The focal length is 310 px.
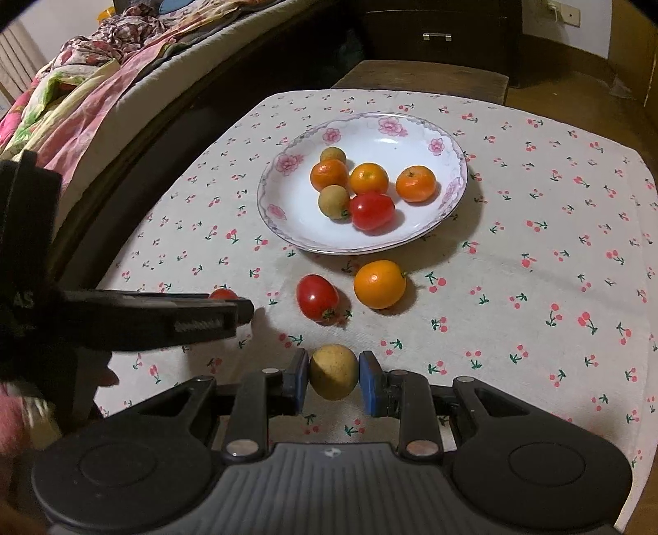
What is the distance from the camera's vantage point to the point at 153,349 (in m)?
0.115

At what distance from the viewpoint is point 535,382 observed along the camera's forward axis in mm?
160

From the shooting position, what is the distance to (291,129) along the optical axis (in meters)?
0.373

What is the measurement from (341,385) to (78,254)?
38.8 centimetres

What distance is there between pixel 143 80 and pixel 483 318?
0.524 metres

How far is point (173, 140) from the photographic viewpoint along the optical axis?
39.7cm

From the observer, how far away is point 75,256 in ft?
0.973

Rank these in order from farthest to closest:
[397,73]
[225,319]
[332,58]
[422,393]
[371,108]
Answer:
[332,58], [397,73], [371,108], [225,319], [422,393]

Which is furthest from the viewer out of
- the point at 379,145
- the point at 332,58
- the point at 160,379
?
the point at 332,58

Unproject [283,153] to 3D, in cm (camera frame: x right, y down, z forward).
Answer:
(-4.8, -13.4, 29.0)

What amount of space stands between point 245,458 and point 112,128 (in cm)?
45.0

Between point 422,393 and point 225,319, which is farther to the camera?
point 225,319

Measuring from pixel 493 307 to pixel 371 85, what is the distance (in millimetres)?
398

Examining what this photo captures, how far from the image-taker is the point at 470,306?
0.654 ft

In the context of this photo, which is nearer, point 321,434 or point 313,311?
point 321,434

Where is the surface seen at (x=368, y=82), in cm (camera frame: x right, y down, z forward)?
(6.0, -32.8, 41.7)

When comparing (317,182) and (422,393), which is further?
(317,182)

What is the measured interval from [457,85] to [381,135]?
209mm

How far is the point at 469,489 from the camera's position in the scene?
0.138 feet

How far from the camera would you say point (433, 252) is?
0.227 meters

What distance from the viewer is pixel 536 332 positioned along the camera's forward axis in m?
0.175

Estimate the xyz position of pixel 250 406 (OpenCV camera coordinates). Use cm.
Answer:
(-2.1, 3.2, 7.4)
